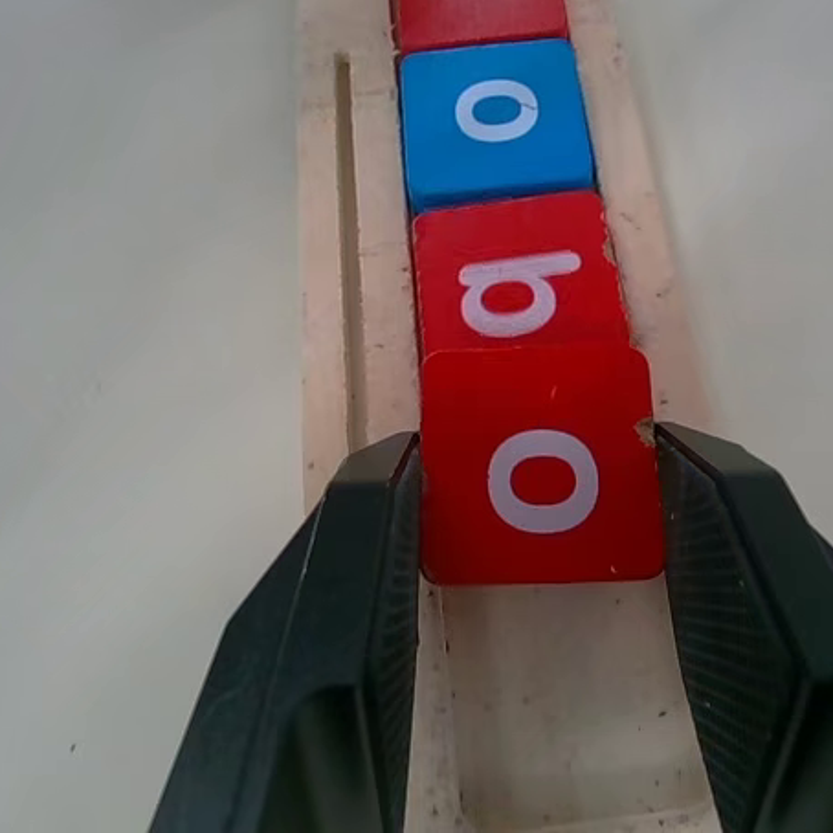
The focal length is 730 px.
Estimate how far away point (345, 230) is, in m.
0.127
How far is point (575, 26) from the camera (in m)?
0.141
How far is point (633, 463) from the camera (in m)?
0.095
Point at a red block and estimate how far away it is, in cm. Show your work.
Location: (538, 439)
Edge pixels: (535, 347), (544, 582)
Apparent span = √((544 − 535)² + (582 − 347)²) = 235 px
Real span ≈ 3.1 cm
Depth = focal length × real span / apparent span = 730 × 3.1 / 235 = 9.6 cm
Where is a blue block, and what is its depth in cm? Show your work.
Location: (509, 94)
Edge pixels: (403, 134), (581, 109)
Apparent span = √((581 − 403)² + (134 − 109)²) = 180 px
Real span ≈ 3.1 cm
Depth = focal length × real span / apparent span = 730 × 3.1 / 180 = 12.6 cm
